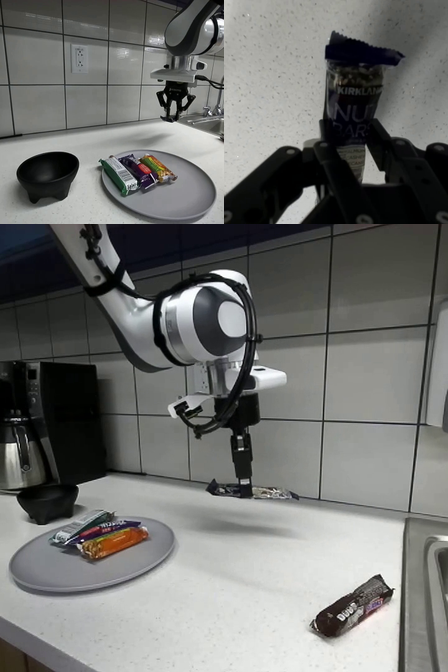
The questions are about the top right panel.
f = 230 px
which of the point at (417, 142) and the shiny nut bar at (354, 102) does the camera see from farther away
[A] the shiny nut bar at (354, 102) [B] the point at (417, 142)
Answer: B
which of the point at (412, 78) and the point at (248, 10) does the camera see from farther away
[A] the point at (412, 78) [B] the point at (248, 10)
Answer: A
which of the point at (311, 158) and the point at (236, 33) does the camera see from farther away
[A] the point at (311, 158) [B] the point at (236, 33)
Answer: B
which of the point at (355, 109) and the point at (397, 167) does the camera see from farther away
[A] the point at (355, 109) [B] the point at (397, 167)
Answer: A
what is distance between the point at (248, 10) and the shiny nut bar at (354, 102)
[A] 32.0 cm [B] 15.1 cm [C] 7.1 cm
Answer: B
